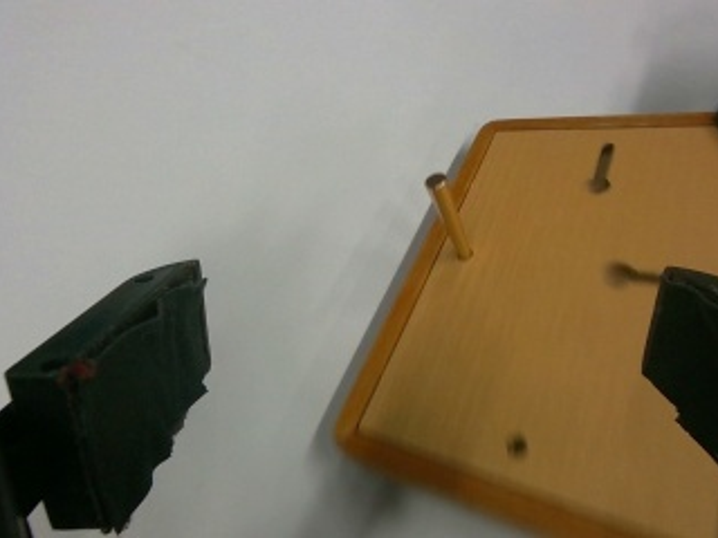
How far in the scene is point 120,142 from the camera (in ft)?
0.81

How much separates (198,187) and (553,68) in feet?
0.72

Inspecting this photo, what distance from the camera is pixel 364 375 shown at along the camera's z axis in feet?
0.60

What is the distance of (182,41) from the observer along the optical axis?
0.28 meters

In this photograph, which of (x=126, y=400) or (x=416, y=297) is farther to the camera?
(x=416, y=297)

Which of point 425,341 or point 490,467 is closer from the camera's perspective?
point 490,467

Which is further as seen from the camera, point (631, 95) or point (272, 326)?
point (631, 95)

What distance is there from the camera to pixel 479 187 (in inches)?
8.73

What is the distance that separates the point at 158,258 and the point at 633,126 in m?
0.22

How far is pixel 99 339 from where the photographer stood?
0.219ft

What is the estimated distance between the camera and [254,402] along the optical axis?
0.622 ft

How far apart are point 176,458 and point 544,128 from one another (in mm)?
213

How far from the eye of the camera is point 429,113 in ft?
0.87

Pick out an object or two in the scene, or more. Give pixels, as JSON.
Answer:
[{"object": "peg", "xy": [452, 214]}, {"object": "board", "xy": [580, 303]}]

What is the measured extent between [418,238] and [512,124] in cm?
7.5

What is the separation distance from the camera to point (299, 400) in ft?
0.63

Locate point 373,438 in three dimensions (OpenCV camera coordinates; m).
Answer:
(0.005, 0.059, 0.170)

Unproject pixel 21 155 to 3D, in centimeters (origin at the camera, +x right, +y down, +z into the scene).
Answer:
(-16.2, -5.4, 24.0)
